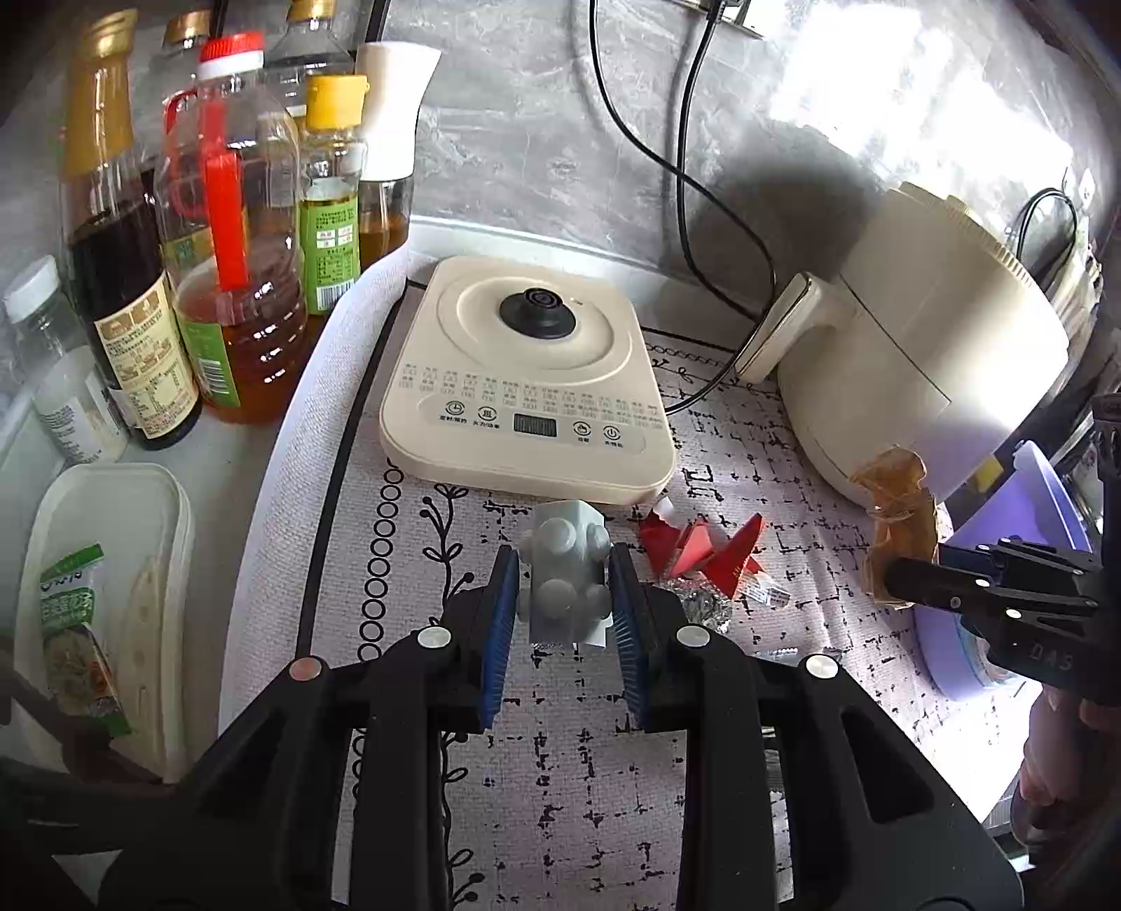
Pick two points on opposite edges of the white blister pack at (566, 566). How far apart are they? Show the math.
True size: about 4.2 cm
Opposite edges: (565, 501), (568, 645)
Size in the image = sqrt((568 - 565)^2 + (645 - 501)^2) = 144 px
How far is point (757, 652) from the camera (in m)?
0.197
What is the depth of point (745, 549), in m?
0.215
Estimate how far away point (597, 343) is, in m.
0.303
